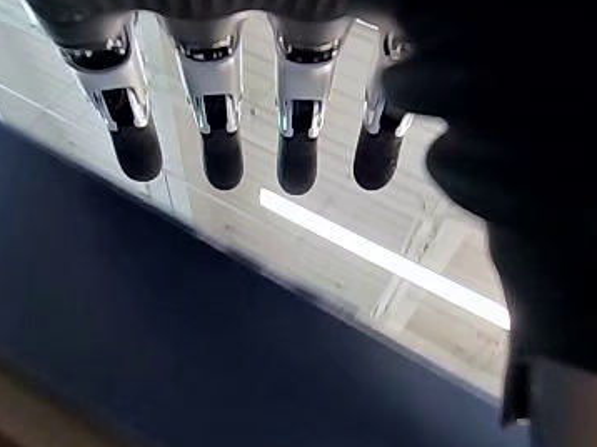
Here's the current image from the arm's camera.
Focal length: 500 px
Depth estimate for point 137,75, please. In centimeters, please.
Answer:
Around 12.1 centimeters
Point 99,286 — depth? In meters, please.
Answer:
Around 0.132 meters
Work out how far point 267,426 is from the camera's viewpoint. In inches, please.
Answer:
Around 4.7 inches
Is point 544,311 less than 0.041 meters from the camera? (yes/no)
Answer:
No
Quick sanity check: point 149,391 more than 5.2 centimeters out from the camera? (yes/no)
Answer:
Yes
